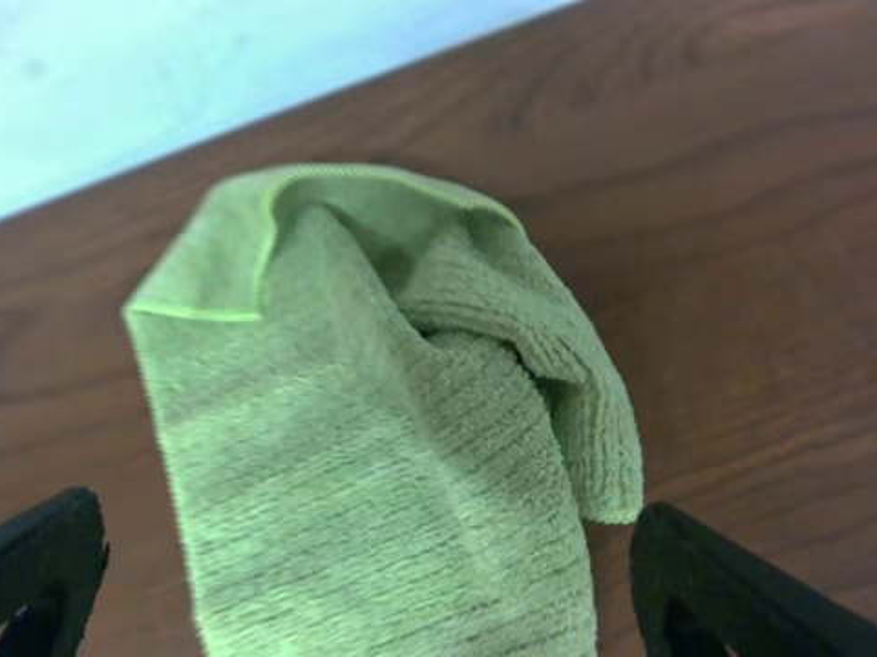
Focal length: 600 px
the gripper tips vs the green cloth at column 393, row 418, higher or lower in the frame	Lower.
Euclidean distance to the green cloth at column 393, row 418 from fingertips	12.2 cm.
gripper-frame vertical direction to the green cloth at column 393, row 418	Down.
